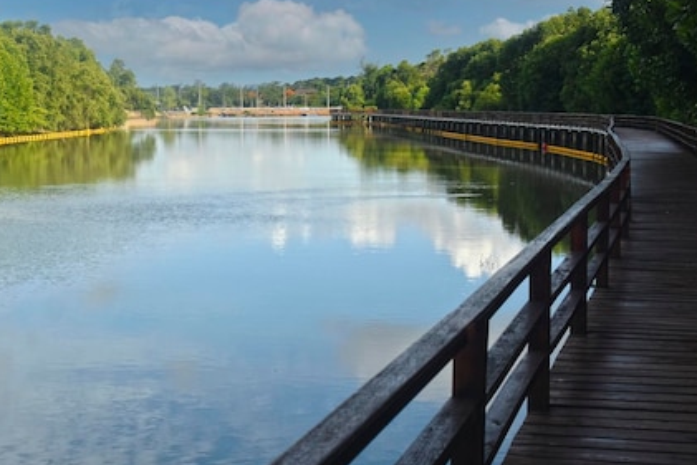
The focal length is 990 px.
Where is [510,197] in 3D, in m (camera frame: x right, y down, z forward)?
(5.28, -1.13, 32.38)

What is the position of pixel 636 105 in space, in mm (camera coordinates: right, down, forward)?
(16236, -7188, 56028)

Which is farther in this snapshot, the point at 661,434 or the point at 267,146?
the point at 267,146

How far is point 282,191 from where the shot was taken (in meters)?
35.3

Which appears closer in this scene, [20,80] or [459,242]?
[459,242]

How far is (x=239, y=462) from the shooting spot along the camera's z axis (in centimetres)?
890

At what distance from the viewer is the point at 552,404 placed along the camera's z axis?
519 centimetres

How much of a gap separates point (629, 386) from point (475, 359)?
2735 mm

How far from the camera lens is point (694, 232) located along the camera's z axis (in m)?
12.3

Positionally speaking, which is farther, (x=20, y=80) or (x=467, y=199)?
(x=20, y=80)

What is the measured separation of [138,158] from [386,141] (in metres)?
26.0

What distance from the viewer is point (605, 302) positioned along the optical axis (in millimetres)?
8000

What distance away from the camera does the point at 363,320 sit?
47.2ft

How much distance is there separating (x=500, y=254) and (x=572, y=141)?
36.1m

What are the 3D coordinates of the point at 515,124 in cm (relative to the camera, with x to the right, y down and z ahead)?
(994, -640, 5905)

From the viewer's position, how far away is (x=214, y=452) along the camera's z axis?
29.8 feet

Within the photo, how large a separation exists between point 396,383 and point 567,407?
292 centimetres

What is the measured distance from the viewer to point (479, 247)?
2141 cm

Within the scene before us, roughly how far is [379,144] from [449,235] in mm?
49862

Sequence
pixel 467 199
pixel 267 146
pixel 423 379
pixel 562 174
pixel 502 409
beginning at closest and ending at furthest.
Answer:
pixel 423 379, pixel 502 409, pixel 467 199, pixel 562 174, pixel 267 146

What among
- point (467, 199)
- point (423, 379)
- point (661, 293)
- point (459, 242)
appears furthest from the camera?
point (467, 199)

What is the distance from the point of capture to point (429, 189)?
115ft

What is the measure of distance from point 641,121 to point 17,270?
37441 mm
